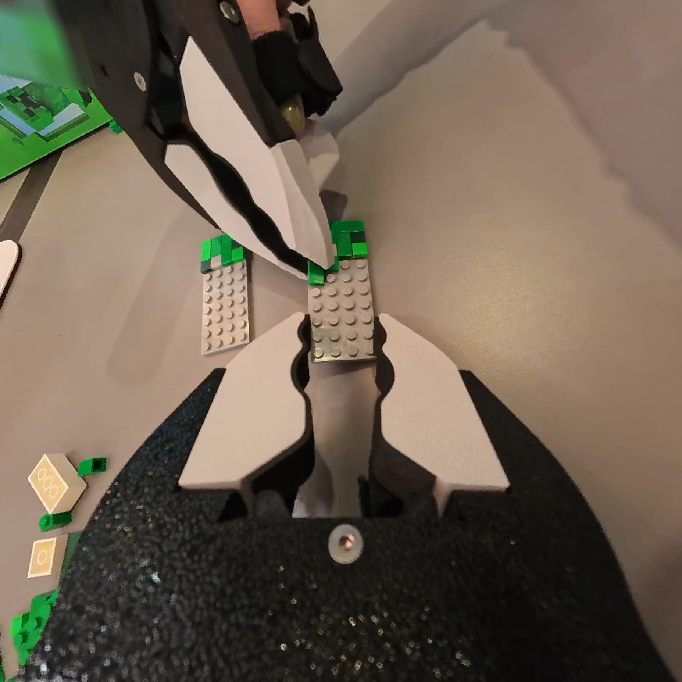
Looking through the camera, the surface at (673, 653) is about 0.089 meters away.
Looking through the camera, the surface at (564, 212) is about 0.139 meters away.
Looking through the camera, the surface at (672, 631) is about 0.090 meters away.
